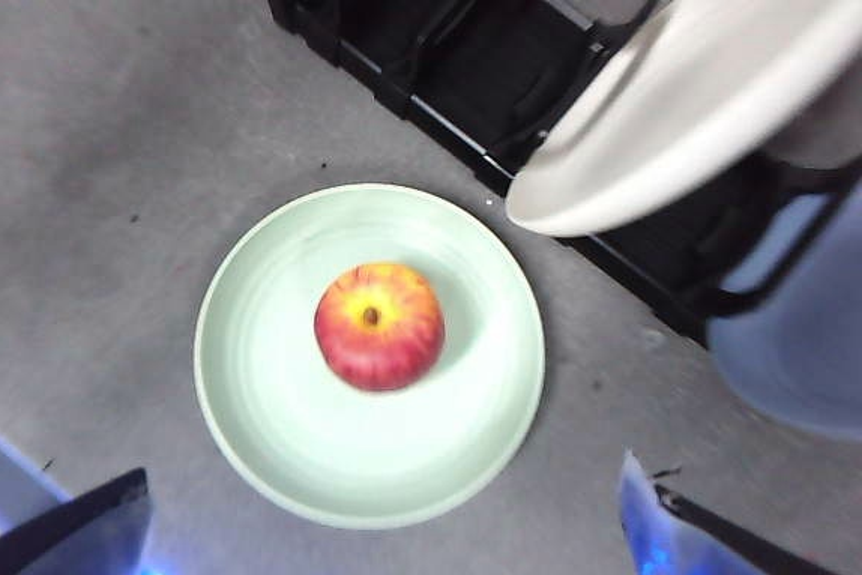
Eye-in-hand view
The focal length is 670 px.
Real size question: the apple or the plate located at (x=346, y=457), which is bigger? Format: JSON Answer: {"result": "plate"}
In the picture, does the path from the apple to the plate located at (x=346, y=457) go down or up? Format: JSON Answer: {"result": "down"}
